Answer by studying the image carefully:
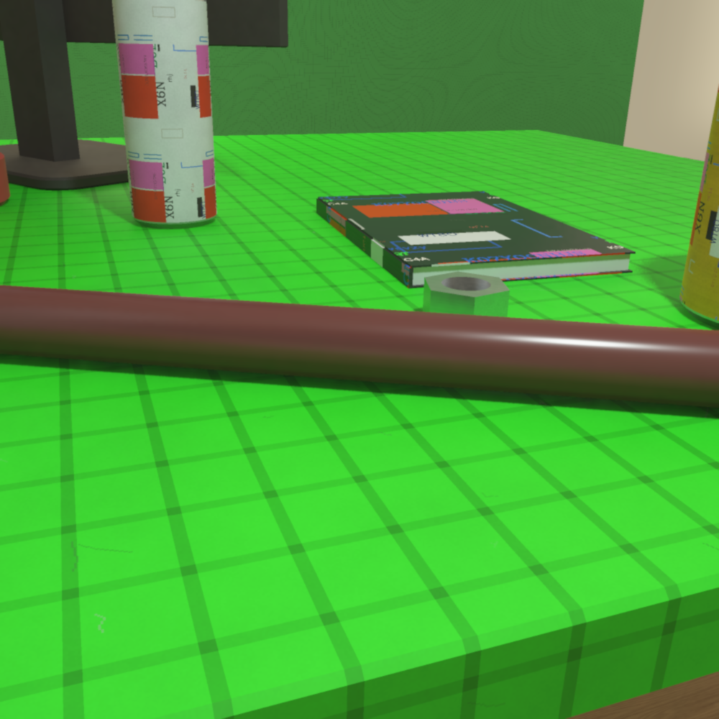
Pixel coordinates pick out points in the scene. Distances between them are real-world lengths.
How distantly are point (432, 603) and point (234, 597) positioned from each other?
0.041 meters

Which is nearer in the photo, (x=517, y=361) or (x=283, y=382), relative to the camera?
(x=517, y=361)

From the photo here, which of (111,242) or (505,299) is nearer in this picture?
(505,299)

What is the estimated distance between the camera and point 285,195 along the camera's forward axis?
59.0cm

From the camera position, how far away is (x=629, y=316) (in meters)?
0.335

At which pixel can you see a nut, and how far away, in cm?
(466,300), 30.3 cm

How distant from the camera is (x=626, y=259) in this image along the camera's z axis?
0.400 metres

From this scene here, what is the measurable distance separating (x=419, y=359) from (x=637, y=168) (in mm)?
605

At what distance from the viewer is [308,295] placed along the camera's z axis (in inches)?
13.95

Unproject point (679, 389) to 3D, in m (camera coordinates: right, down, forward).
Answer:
(0.099, 0.009, 0.239)

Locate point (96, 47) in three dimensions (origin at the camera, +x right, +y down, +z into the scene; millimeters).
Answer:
(-1022, -1212, 2995)

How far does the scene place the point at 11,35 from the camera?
0.645 metres

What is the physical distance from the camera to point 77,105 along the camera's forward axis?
3021 millimetres

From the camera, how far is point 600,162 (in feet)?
2.625

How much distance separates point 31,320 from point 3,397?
2.9 cm

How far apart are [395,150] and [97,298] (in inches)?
25.25

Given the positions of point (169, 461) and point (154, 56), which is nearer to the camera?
point (169, 461)

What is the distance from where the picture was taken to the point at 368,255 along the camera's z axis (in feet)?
1.390
